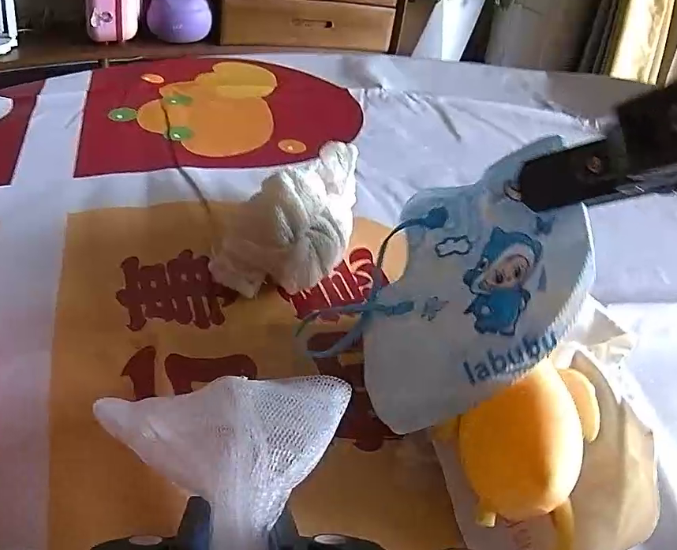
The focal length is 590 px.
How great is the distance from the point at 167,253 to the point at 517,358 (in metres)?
0.189

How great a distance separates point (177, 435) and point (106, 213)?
20.0cm

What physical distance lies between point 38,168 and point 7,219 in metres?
0.060

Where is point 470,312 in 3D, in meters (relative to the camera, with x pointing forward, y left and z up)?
(0.187, -0.043, -0.011)

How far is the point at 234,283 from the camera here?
266 millimetres

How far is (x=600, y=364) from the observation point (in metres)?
0.226

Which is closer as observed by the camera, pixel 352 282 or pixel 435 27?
pixel 352 282

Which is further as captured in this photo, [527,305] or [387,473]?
[387,473]

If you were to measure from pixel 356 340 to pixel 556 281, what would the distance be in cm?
11.2

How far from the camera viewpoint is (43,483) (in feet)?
0.590

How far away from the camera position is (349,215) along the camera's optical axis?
0.296 metres

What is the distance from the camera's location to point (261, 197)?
0.880 ft

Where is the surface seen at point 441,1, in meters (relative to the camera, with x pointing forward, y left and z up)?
(1.645, -0.336, 0.832)

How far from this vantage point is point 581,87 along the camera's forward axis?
2.118ft

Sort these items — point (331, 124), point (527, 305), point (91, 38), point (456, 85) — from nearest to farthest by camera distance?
point (527, 305), point (331, 124), point (456, 85), point (91, 38)

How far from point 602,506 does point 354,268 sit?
0.173 meters

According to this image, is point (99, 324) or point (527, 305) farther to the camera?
point (99, 324)

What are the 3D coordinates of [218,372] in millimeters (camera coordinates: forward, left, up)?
(230, 48, -39)

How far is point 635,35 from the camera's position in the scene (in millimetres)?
1557

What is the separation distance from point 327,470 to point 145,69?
0.415 meters

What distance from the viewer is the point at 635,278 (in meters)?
0.365

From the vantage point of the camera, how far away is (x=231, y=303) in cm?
26.8

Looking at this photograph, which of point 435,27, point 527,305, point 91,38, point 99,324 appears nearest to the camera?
point 527,305
